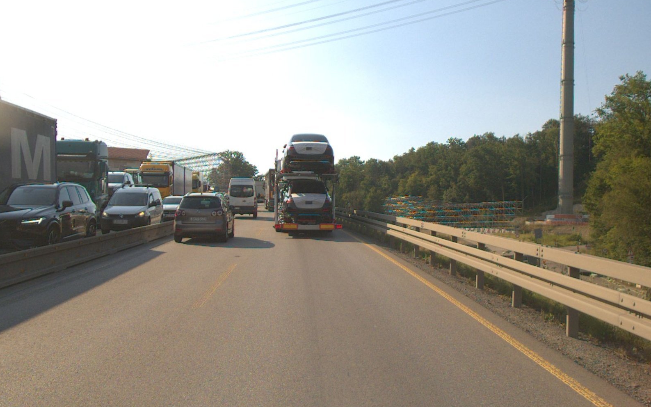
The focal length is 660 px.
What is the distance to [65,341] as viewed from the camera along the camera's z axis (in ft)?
22.3

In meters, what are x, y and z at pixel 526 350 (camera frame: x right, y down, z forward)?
(1.97, 1.38, 6.56)

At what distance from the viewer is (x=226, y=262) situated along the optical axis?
586 inches

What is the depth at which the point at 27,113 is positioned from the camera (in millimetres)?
21140

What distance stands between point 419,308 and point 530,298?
2.62m

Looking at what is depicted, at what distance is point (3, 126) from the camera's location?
19.3m

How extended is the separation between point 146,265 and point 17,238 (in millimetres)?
3078

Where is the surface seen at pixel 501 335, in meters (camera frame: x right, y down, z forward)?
(1.94, 1.38, 7.35)

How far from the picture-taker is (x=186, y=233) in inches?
811

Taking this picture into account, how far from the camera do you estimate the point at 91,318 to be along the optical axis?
7991 millimetres

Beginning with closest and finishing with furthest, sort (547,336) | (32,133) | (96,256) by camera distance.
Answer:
1. (547,336)
2. (96,256)
3. (32,133)

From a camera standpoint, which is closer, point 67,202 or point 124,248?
point 67,202

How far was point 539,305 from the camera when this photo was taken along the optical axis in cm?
1006

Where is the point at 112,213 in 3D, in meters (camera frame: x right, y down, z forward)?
(-8.07, 0.36, 24.99)

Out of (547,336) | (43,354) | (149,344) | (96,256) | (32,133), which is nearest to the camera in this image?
(43,354)

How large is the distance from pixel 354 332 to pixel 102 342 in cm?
265

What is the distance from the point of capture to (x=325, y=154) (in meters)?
23.7

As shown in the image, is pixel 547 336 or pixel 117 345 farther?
pixel 547 336

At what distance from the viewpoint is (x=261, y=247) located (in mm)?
19240

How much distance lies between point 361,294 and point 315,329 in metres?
2.78

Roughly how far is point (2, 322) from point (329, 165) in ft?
58.4

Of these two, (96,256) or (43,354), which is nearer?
(43,354)

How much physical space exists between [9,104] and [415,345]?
17105mm
